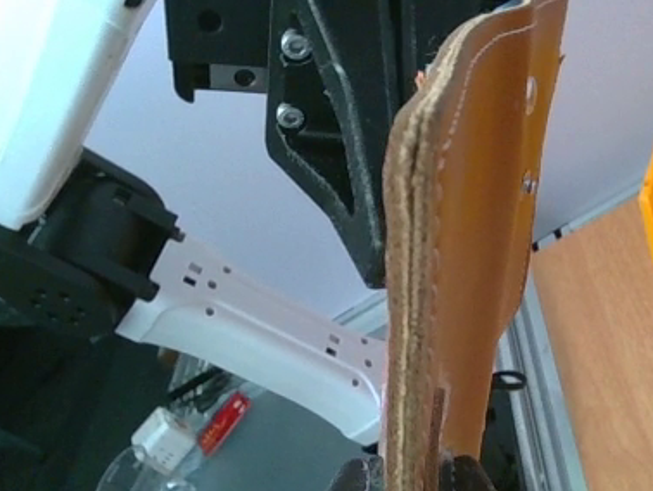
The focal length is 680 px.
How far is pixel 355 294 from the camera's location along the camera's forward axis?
0.859 meters

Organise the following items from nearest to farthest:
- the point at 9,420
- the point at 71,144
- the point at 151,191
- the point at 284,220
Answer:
1. the point at 71,144
2. the point at 151,191
3. the point at 284,220
4. the point at 9,420

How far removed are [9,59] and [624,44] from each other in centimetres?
54.4

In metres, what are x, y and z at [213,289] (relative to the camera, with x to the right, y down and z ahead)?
(-0.070, 0.028, 0.439)

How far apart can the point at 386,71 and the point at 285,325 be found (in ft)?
1.093

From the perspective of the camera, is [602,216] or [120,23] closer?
[120,23]

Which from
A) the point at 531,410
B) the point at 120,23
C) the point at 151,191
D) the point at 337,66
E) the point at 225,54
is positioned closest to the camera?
the point at 337,66

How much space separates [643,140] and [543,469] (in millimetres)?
371

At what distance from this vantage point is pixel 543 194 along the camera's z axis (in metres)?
0.748

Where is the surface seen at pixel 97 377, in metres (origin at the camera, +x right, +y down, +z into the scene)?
(-1.188, 0.694, 3.702)

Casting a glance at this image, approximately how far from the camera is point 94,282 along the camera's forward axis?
0.398 meters

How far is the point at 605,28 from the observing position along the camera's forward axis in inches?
24.54

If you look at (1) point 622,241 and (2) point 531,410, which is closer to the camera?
(2) point 531,410

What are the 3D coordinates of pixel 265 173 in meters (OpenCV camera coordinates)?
(-0.065, -0.078, 0.756)

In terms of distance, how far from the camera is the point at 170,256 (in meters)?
0.436

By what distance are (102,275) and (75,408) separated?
354.4 cm

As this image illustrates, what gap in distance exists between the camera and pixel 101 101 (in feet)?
1.114

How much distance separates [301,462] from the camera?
0.764m

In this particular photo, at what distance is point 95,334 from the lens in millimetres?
419

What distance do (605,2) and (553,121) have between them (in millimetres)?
129

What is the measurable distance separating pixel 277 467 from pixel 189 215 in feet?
1.009

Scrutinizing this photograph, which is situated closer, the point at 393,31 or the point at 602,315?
the point at 393,31

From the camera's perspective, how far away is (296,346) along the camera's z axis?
450 mm
